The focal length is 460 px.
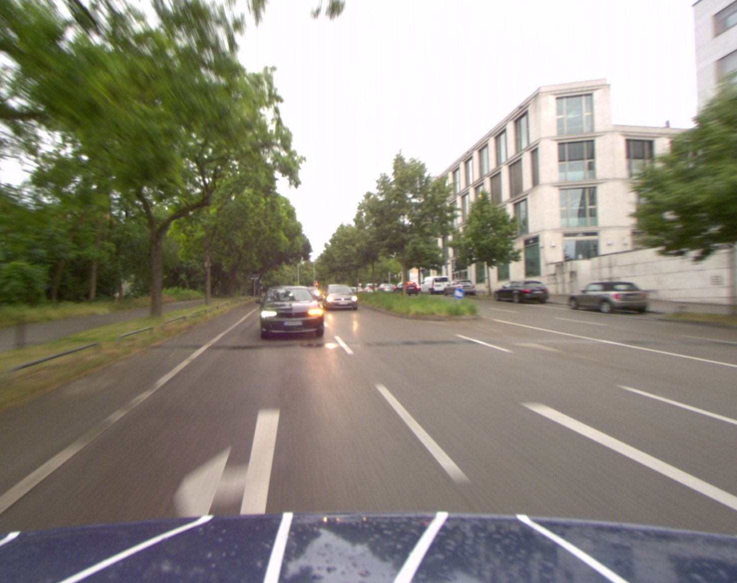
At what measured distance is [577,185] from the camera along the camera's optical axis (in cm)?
4170

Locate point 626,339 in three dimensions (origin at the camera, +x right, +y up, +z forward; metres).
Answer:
(6.75, -1.29, 13.88)

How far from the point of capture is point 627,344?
12.7 meters

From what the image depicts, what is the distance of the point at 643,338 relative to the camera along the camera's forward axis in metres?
14.1

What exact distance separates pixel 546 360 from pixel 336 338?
5.35 metres

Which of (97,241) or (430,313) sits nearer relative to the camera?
(430,313)

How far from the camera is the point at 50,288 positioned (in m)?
20.0

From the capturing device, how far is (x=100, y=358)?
820cm

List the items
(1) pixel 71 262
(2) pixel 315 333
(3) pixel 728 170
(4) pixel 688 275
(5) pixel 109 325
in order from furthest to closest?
(4) pixel 688 275
(1) pixel 71 262
(3) pixel 728 170
(5) pixel 109 325
(2) pixel 315 333

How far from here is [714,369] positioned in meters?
9.47

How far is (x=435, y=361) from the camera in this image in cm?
954

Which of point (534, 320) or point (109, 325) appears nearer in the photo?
point (109, 325)

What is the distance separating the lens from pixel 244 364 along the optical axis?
9023mm

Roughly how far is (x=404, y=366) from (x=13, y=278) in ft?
50.2

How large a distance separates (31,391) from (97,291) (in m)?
19.8

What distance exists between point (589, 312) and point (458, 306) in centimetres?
966

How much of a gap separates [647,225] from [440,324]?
33.3 feet

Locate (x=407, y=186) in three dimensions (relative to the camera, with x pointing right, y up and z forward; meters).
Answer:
(1.68, 5.31, 23.68)

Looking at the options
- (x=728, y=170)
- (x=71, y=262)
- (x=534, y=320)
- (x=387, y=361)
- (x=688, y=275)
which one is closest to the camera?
(x=387, y=361)

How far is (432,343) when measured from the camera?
1211 centimetres

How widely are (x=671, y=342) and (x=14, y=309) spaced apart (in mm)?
20782

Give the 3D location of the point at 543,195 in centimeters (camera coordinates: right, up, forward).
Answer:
(1422, 824, 4216)

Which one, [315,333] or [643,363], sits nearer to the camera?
[643,363]
